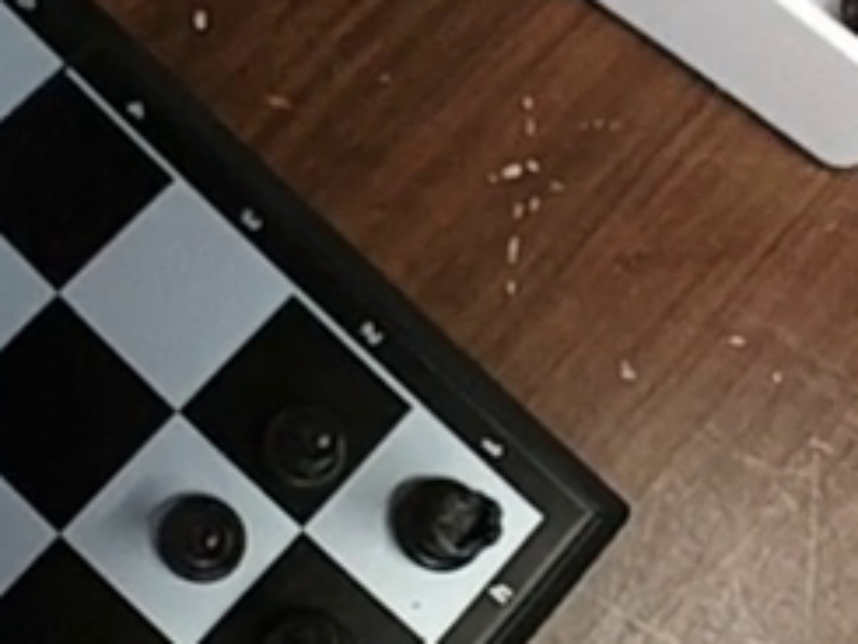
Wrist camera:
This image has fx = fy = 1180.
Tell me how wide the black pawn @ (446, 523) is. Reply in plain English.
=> From the image, the width of the black pawn @ (446, 523) is estimated at 1.8 cm.
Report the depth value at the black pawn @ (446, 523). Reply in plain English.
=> Looking through the camera, the black pawn @ (446, 523) is about 21.3 cm away.
